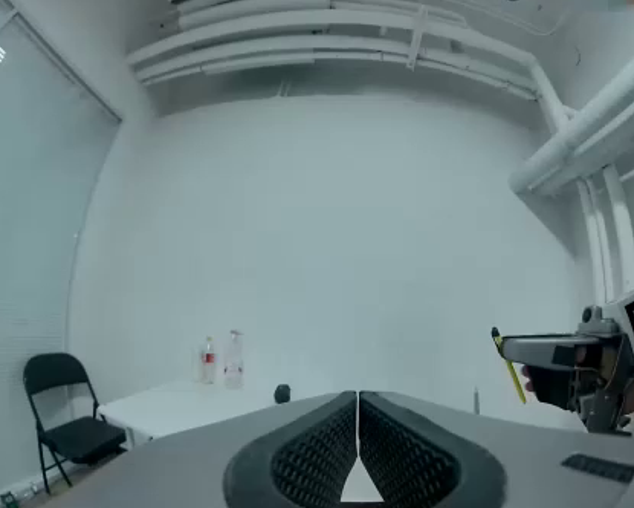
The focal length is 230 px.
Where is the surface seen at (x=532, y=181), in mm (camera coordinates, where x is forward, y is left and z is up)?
(1049, -1311, 500)

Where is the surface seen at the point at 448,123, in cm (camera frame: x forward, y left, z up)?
(137.7, -89.2, 96.0)

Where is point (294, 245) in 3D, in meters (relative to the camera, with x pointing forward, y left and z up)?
(1.267, 0.125, 0.046)

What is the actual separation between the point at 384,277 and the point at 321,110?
123.3 centimetres

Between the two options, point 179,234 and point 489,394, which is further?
point 179,234

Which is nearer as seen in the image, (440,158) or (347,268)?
(347,268)

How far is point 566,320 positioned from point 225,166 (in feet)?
8.05

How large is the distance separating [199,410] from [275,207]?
1077mm

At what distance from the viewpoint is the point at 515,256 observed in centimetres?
107.9

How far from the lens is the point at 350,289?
1.16 meters

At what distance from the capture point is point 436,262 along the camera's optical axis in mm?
1138

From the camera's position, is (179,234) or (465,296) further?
(179,234)

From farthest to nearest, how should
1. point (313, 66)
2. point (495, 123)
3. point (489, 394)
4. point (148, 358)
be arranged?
point (313, 66) → point (495, 123) → point (148, 358) → point (489, 394)

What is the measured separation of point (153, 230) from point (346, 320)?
138.2 cm

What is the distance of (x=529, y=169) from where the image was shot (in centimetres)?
101.9

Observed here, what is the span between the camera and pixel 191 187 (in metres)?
1.48

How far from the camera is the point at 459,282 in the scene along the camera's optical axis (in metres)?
1.09

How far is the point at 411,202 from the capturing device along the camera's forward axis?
4.090ft

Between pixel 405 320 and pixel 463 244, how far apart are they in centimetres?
55.9

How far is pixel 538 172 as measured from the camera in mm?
964

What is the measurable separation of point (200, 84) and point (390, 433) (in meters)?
2.62

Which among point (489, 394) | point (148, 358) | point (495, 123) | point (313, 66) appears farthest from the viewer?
point (313, 66)

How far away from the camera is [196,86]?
182.3 centimetres
